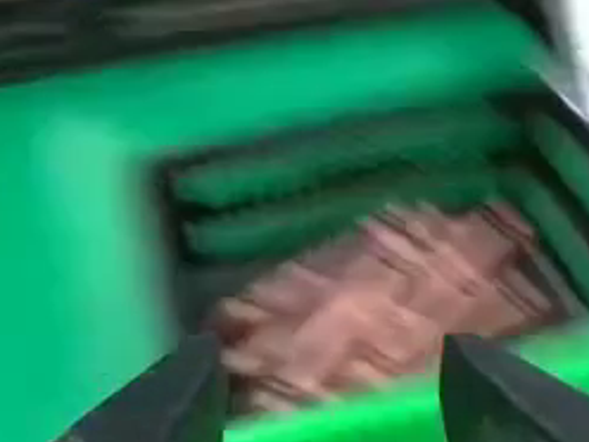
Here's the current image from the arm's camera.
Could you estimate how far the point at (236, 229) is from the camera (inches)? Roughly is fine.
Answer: about 11 in
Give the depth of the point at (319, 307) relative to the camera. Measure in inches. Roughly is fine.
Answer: about 11 in
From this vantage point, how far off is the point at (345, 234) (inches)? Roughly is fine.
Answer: about 11 in
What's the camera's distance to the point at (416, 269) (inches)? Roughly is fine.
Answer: about 11 in
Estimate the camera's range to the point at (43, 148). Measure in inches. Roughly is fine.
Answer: about 13 in
